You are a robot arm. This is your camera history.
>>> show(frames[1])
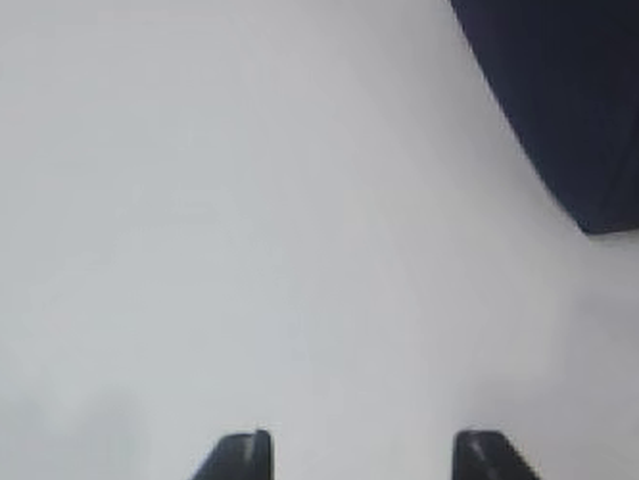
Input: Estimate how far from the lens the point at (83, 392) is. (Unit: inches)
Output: 15.7
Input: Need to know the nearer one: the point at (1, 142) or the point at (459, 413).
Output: point at (459, 413)
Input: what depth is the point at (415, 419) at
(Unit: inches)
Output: 14.9
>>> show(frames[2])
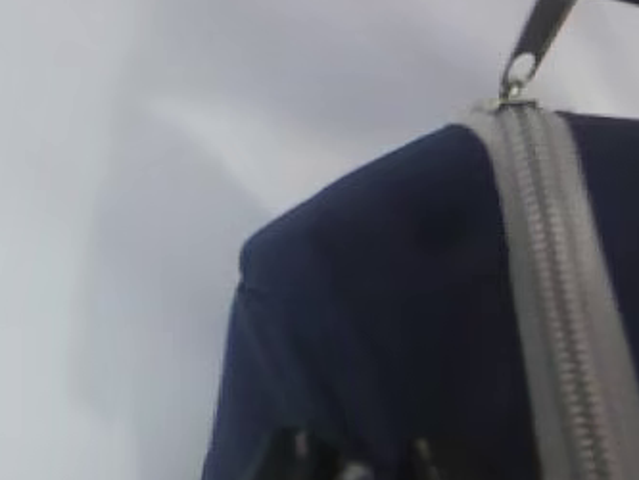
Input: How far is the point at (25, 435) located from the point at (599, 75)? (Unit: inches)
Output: 9.3
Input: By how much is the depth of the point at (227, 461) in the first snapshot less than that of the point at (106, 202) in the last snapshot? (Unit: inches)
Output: 8.2
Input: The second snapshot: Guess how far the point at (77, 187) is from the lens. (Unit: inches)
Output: 12.4
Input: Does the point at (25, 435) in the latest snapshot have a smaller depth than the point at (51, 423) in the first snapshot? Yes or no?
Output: Yes.
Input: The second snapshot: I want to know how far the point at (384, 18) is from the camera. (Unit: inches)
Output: 13.4
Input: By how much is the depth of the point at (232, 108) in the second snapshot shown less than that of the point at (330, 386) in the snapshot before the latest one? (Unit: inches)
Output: 2.5
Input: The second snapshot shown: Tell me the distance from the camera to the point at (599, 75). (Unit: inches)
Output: 13.7
